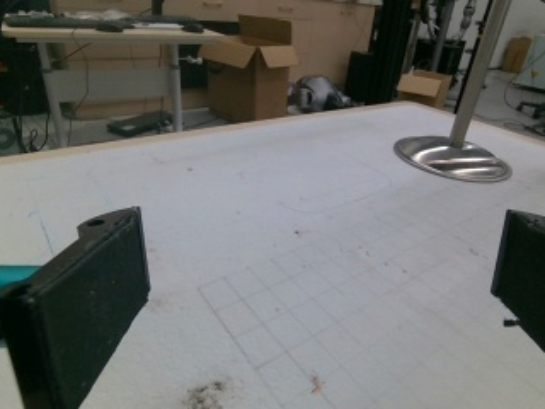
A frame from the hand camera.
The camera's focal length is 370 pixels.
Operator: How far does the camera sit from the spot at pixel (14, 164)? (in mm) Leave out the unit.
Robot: 378
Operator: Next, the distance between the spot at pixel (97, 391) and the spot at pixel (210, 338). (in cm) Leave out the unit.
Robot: 5.8
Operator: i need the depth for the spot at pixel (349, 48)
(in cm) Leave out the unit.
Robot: 304.8
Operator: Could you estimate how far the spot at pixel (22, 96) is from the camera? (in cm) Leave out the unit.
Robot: 215.6
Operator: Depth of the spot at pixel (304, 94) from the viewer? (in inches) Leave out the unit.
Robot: 97.7
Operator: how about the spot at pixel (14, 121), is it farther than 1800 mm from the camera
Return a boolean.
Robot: False
